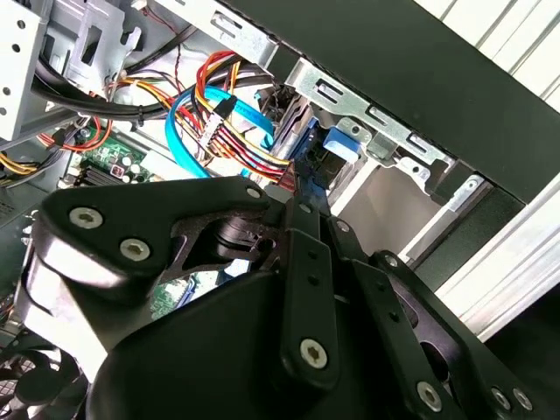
[INFO] Euclidean pixel (247, 19)–pixel (281, 34) (millimetres): 15
[INFO] Euclidean pixel (114, 47)–pixel (358, 377) (millimetres): 255
[INFO] Euclidean pixel (159, 290)–pixel (129, 359) (millimetres): 358
[INFO] pixel (522, 323) camera range (millimetres): 393
[INFO] range to pixel (247, 19) (millimetres): 129
[INFO] depth to pixel (114, 47) (millimetres): 236
